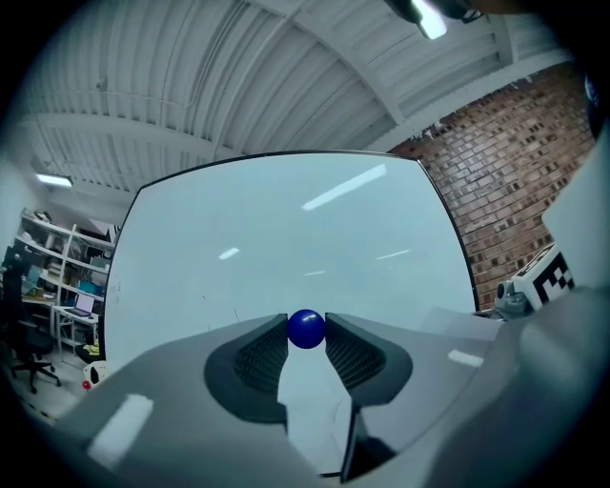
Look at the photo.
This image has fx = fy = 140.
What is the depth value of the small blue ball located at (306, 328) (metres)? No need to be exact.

0.10 m

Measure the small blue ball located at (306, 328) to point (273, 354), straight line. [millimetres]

29 mm

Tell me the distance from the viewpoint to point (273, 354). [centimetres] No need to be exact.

8 cm

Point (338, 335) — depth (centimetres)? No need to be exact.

8 cm

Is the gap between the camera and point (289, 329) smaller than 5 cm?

No

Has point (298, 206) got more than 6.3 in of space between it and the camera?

Yes

